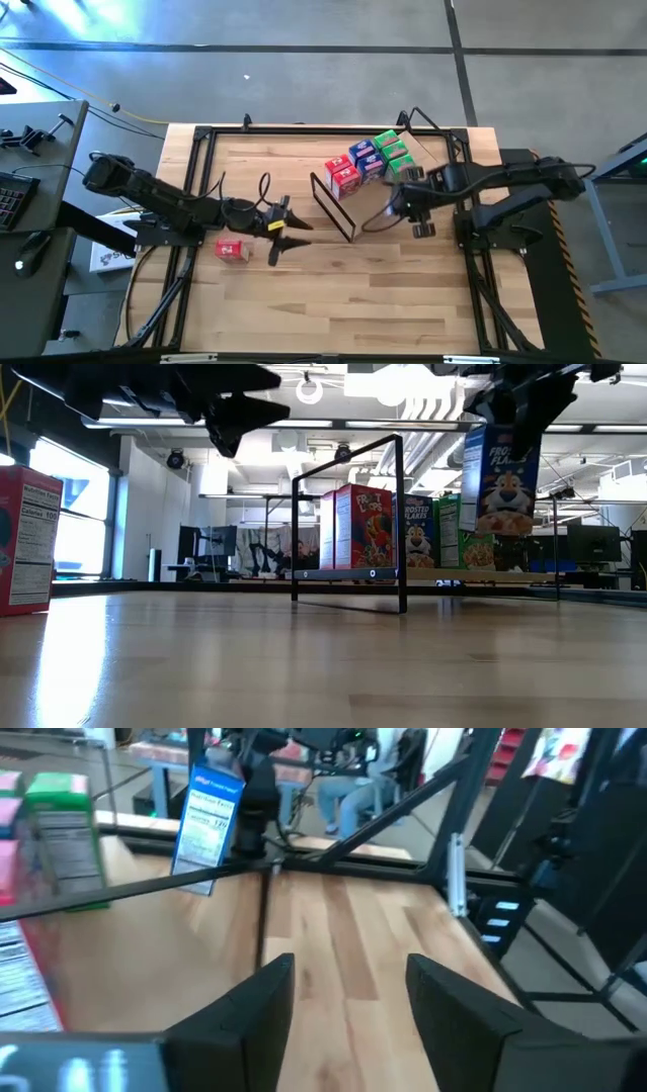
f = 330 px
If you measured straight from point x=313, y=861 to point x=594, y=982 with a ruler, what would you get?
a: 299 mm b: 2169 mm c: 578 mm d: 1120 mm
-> b: 2169 mm
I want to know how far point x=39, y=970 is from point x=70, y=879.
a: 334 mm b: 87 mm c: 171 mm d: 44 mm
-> c: 171 mm
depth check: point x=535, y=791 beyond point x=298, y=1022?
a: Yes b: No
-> a: Yes
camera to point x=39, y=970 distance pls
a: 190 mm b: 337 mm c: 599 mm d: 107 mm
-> a: 190 mm
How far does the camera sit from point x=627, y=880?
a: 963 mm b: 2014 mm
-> b: 2014 mm
